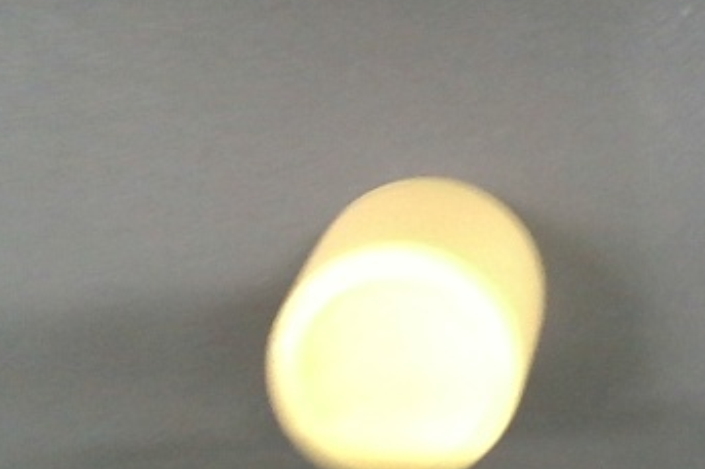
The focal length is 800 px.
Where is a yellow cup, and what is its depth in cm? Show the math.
Location: (404, 334)
Edge pixels: (298, 278), (522, 390)
Span in the image = sqrt((522 - 298)^2 + (390 - 278)^2) = 250 px
Real span ≈ 5.6 cm
Depth = focal length * real span / span in the image = 800 * 5.6 / 250 = 17.9 cm
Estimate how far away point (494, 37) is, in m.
0.245
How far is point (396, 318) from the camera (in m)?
0.166
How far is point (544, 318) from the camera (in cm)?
25.4
